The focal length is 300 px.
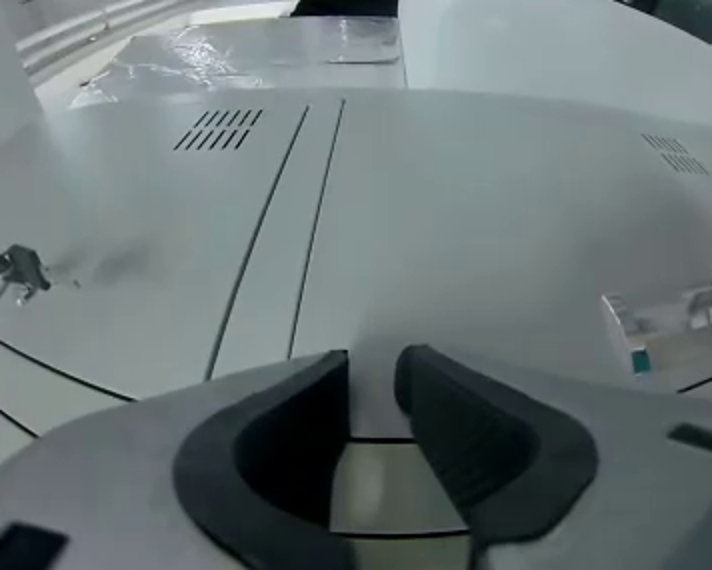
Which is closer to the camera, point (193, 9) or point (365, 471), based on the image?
point (365, 471)

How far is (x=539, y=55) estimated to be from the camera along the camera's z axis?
7.71 inches

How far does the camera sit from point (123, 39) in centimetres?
263.5

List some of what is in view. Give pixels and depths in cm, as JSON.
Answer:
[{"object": "locker fronts", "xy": [493, 217], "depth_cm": 15.8}]

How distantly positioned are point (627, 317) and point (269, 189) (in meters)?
0.211

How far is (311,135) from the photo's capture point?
0.211m

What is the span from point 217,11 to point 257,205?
5.954 m

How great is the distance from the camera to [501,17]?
0.571 feet

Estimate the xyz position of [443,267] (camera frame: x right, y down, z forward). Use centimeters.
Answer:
(4.2, -0.8, 14.3)

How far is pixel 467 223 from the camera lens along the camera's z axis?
157 mm

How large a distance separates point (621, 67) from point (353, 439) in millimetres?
389

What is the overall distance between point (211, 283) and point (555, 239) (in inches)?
7.22

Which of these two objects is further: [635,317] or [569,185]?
[569,185]

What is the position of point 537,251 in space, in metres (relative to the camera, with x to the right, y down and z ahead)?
(0.098, -0.014, 0.148)

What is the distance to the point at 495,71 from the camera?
0.217 meters

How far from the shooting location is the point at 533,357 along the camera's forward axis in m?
0.129

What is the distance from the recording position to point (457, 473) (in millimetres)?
83

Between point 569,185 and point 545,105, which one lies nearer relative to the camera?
point 569,185
